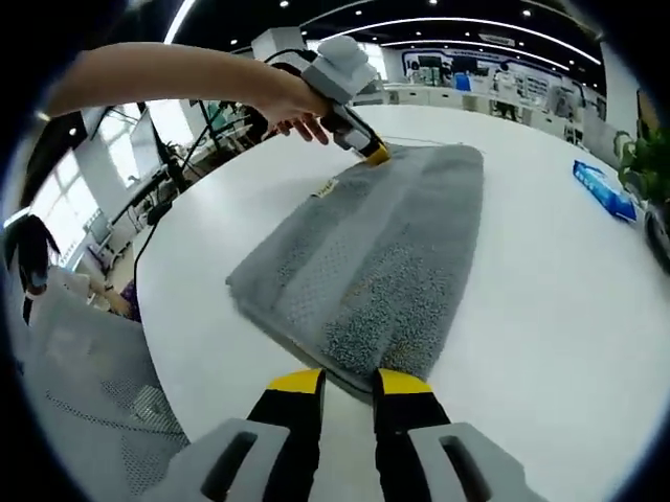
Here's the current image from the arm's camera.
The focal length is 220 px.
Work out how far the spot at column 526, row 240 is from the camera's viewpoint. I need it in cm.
approx. 16.5 centimetres

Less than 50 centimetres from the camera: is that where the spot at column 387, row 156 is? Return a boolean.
true

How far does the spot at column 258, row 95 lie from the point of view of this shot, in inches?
approx. 6.1 inches

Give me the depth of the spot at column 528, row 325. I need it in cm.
approx. 11.4 centimetres

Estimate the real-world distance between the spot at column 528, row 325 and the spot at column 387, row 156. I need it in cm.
approx. 26.0 centimetres

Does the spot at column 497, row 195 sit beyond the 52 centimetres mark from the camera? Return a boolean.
false

